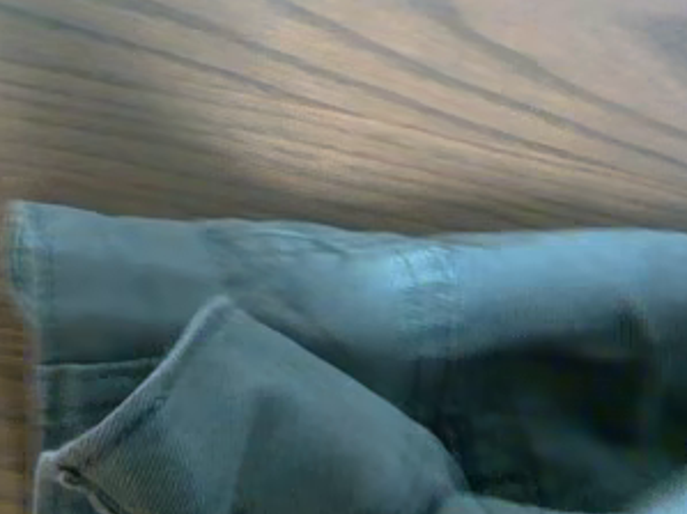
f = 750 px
Pixel (527, 35) is farther from the camera than pixel (279, 152) by 56 mm.
Seen from the camera, pixel (191, 1) lies at a depth of 231 mm.
In this image, the depth of pixel (320, 251) is roughly 212 mm.
The distance from the camera to pixel (269, 8) is 242 mm.
